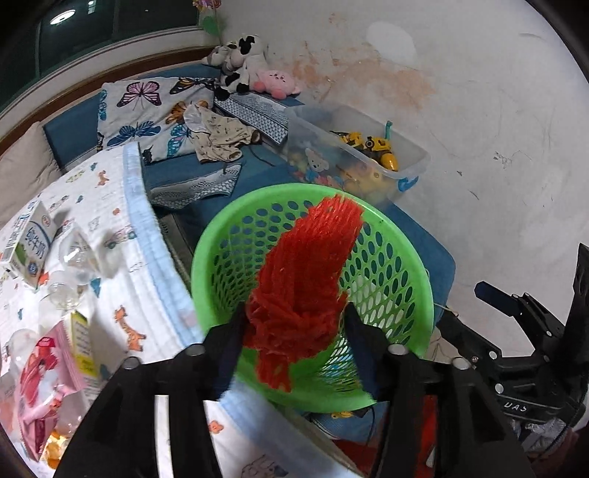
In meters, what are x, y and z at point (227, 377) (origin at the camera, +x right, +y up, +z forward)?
(-0.026, -0.049, 0.076)

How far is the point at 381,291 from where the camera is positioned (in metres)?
0.315

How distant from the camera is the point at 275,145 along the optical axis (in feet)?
2.847

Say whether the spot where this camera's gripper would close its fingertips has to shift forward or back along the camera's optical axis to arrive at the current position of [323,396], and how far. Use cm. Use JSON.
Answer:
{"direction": "forward", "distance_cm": 2.2}

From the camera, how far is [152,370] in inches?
2.56

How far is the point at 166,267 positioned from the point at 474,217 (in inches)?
33.66

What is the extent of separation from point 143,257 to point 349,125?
852mm

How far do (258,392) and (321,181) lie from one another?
0.650 meters

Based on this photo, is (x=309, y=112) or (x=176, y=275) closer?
(x=176, y=275)

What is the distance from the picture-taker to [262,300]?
0.374 feet

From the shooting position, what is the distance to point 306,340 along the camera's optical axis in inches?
4.45

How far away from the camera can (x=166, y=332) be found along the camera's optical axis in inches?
6.64

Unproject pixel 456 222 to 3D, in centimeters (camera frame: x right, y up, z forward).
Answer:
(58.4, 9.9, 65.7)

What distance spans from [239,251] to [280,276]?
0.181 m

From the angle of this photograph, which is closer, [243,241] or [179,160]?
[243,241]

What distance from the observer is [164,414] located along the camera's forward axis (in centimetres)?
12.6

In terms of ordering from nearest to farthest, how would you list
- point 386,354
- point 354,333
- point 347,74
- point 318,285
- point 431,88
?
1. point 386,354
2. point 354,333
3. point 318,285
4. point 431,88
5. point 347,74

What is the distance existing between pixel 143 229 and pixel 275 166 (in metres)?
0.682

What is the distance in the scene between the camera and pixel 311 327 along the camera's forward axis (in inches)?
4.45

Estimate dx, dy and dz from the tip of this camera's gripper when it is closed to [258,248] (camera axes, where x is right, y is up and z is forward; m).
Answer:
(-0.052, 0.037, 0.198)

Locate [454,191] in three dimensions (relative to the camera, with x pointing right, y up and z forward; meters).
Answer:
(0.551, 0.203, 0.617)

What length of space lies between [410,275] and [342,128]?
75.5cm

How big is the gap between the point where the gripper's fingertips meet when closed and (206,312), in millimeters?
82

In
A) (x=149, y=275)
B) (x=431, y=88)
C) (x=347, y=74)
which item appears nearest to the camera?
(x=149, y=275)

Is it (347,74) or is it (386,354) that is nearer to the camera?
(386,354)

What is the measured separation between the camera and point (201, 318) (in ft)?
0.544

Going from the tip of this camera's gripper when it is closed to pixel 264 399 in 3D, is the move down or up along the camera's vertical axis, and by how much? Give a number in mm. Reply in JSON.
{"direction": "down", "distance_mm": 84}
